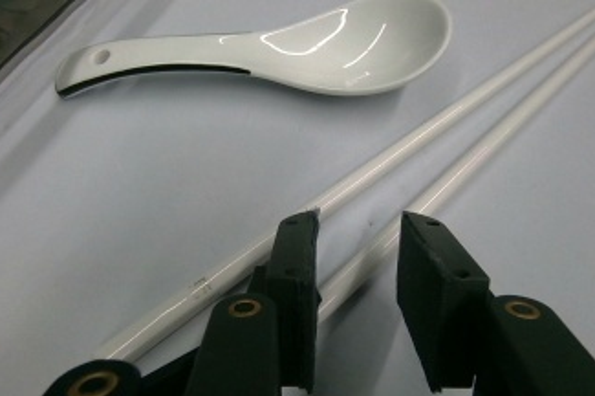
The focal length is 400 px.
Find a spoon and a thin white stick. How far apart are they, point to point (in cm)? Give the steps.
Spoon: at (352, 52), depth ≈ 15.0 cm
Thin white stick: at (125, 347), depth ≈ 10.7 cm
Gap across the image ≈ 11.8 cm
Depth gap = 15.0 - 10.7 = 4.3 cm
Straight-line distance = √(gap across the image² + depth gap²) = √(11.8² + 4.3²) = 12.6 cm
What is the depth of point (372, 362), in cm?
11.0
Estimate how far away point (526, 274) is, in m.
0.122
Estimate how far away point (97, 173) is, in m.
0.128
